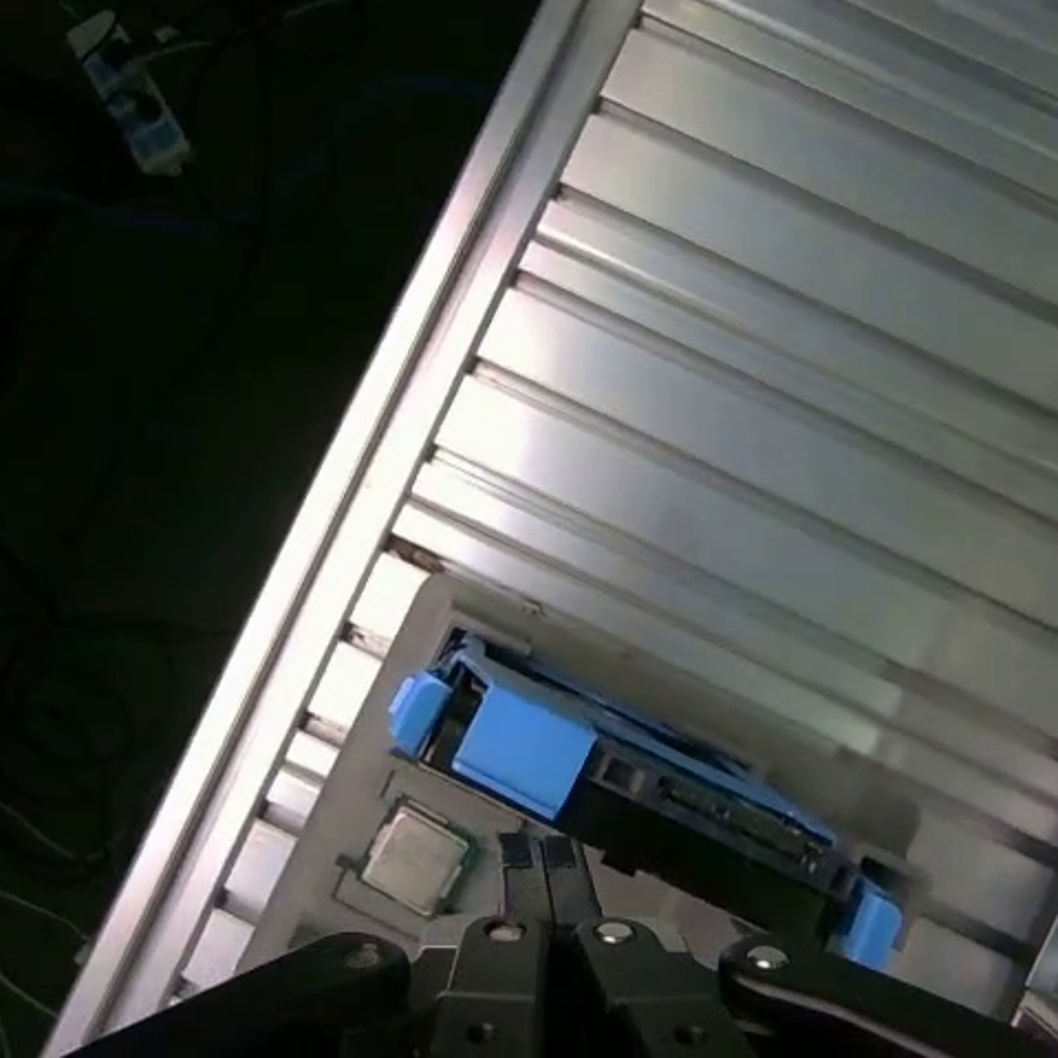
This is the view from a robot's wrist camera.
Pulled directly away from the camera, would the disk lead the way ahead of the square chip @ [419, 856]? no
If a flashlight at the disk were aimed straight at the square chip @ [419, 856], which way across the photo would its beam point, right or left? left
With x increasing to the right across the image, is the x-coordinate of the square chip @ [419, 856] greater than that of the disk? no
